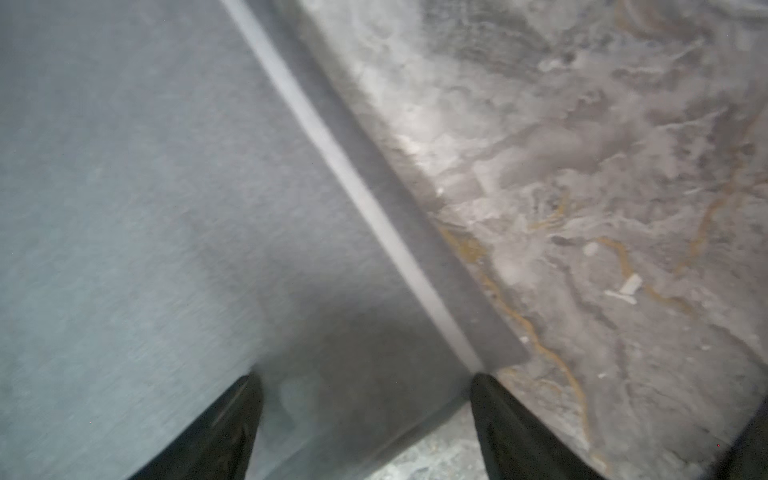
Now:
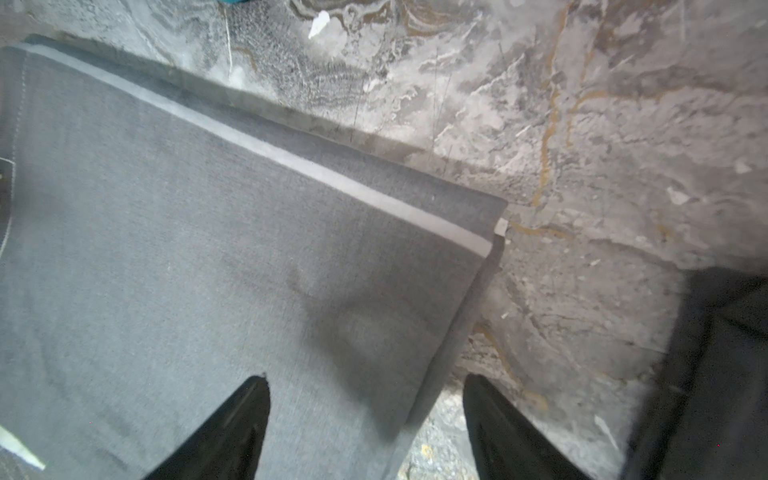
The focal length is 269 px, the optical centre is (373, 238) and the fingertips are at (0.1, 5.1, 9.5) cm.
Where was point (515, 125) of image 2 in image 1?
[688, 181]
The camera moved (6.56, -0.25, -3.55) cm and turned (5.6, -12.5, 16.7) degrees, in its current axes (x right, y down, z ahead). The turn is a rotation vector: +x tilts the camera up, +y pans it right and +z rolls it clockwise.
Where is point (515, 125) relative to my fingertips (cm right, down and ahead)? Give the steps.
In image 1: (688, 181)
Lens distortion: small
Corrected for the turn = (688, 181) rotated by (-5.6, 12.5, -16.7) degrees = (817, 68)
Disparity in x = 817 - 515 = 302 px
Pixels from centre = 817 - 373 = 444 px
Depth = (focal length * move right - pixels from centre * move ahead) / disparity = (269 * 6.56 - 444 * (-3.55)) / 302 = (1764.64 - (-1576.2)) / 302 = 3340.84 / 302 = 11.1 cm
Right of the camera ~ 5.9 cm
Down from the camera ~ -4.4 cm
Offset = (right, down, depth) - fingertips = (5.9, -4.4, 11.1) - (0.1, 5.1, 9.5) = (5.8, -9.5, 1.6) cm
Is that point where the fingertips would close? no
